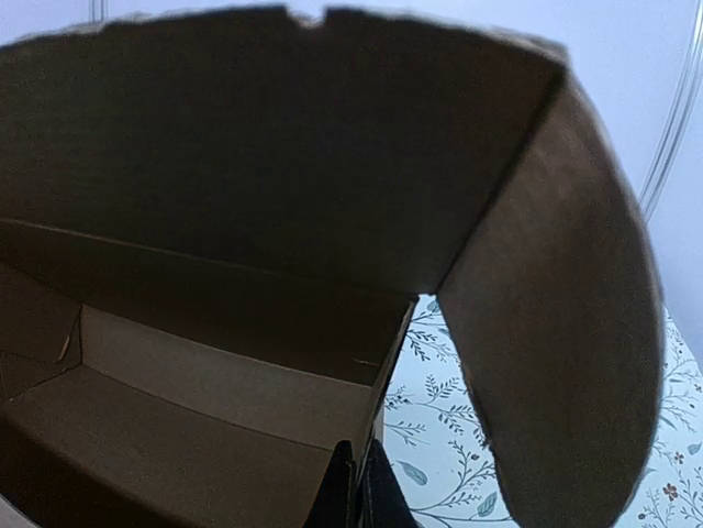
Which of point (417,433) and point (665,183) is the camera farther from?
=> point (665,183)
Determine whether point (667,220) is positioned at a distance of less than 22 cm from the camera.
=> No
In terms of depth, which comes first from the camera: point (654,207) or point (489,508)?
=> point (489,508)
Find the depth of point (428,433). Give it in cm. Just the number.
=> 26.7
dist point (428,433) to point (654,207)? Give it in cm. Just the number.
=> 66.8
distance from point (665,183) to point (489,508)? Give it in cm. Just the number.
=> 69.2
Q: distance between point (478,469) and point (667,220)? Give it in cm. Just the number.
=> 62.2
